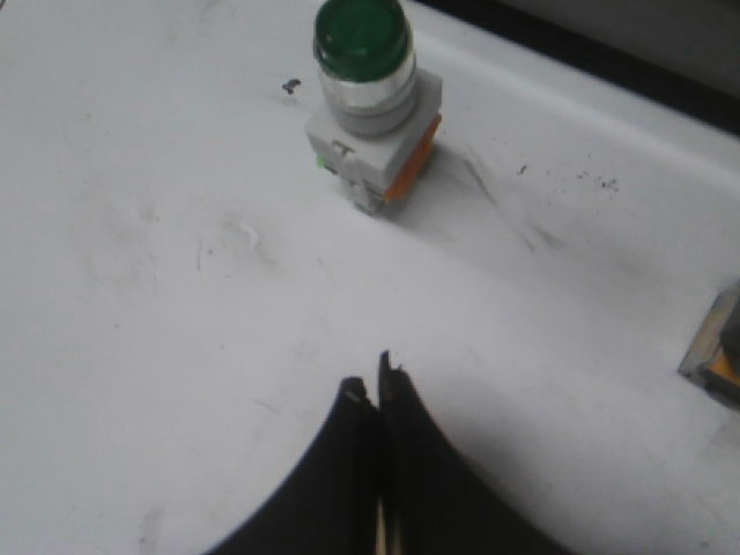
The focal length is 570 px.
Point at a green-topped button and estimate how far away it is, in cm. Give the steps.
Position in the image: (361, 45)
Opposite edges: (315, 41), (408, 41)
Apparent size = 408 − 315 = 93 px
Physical size ≈ 2.4 cm
Depth = focal length × physical size / apparent size = 570 × 2.4 / 93 = 14.7 cm
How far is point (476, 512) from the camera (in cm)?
6.9
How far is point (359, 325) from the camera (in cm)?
20.5
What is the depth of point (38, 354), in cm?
21.2
